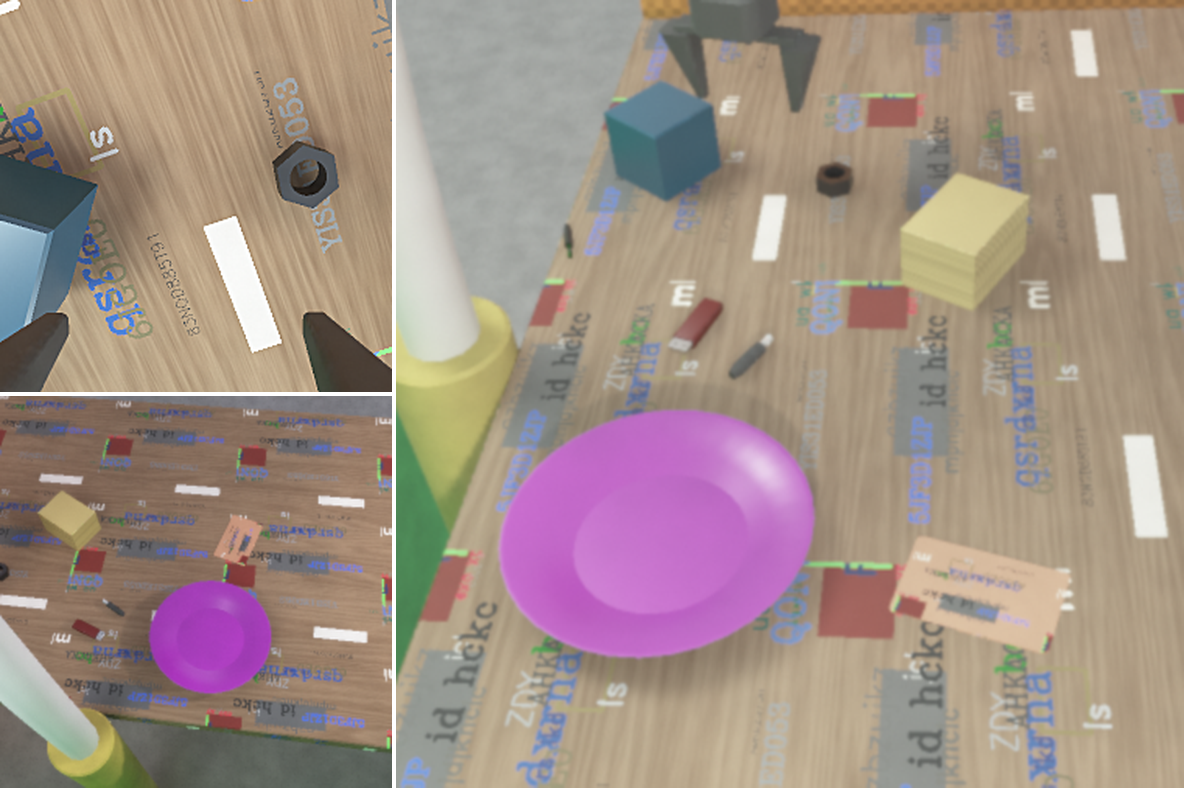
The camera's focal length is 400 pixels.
How far off is the nut located at (317, 185) from whoever took this picture? I need it in cm. Reply in plain English.

It's about 18.1 cm away.

what is distance of the surface at (63, 213) to the camera
I need it in cm. Reply in plain English.

About 15.0 cm.

At what distance from the camera does the surface at (36, 274) appear? I need it in cm. Reply in plain English.

The depth is 14.0 cm.

What distance separates the surface at (63, 213) from the nut located at (317, 185)? I need it in cm. Reply in plain English.

I get 10.9 cm.

Guess how far the surface at (5, 9) is from the lens. I need it in cm. Reply in plain English.

Maybe 17.1 cm.

What's the distance from my viewpoint to the surface at (98, 137)? I need it in cm. Reply in plain English.

It's roughly 18.5 cm from the lens.

